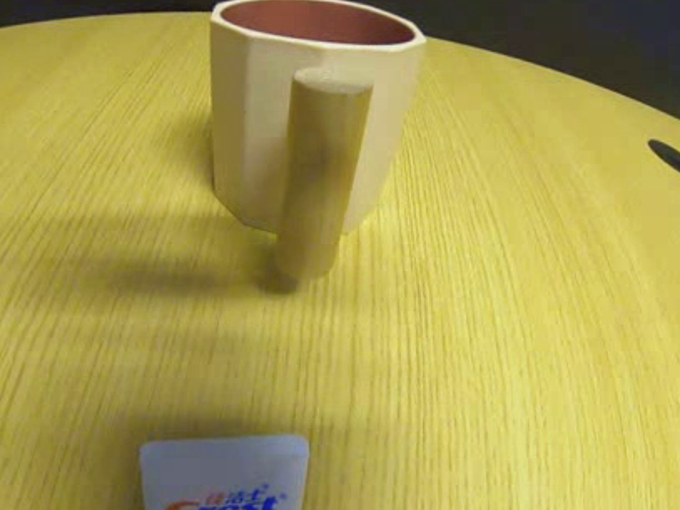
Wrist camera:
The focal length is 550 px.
<question>Along the optical axis, what's the offset from the surface at (x=273, y=146) to the surface at (x=483, y=233)?</question>
<answer>5 centimeters</answer>
<question>Along the optical axis, what's the offset from the cup at (x=314, y=107) to the desktop at (x=565, y=459)?</question>
<answer>3 centimeters</answer>
<question>Along the optical axis, what's the offset from the surface at (x=465, y=298) to the surface at (x=29, y=29)?</question>
<answer>21 centimeters</answer>
<question>Along the optical axis, what's the offset from the surface at (x=391, y=61) to the surface at (x=583, y=328)?</question>
<answer>4 centimeters</answer>
<question>Estimate the real-world distance between the desktop at (x=565, y=459) and the surface at (x=391, y=61).</question>
<answer>16 centimeters</answer>
<question>Camera distance of the surface at (x=647, y=331)?</question>
<answer>23 centimeters</answer>
<question>Give the 3D distance separating the surface at (x=483, y=233) and the cup at (x=314, y=107).</question>
<answer>14 centimeters</answer>
